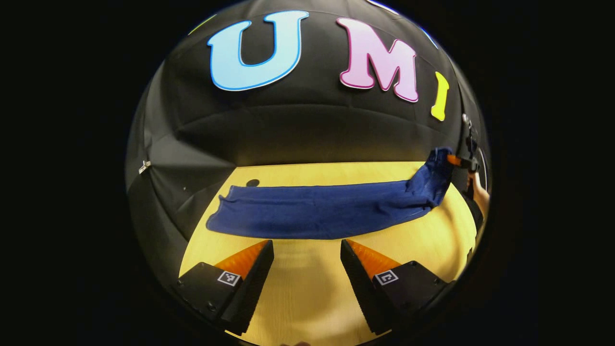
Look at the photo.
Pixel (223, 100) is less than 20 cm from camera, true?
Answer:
no
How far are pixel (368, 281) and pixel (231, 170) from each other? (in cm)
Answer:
64.6 cm
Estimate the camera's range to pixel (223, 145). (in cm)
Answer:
48.4 cm
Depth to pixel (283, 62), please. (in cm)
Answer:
29.7 cm
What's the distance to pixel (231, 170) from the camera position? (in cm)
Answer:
59.7 cm
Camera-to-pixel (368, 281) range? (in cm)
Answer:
7.0 cm
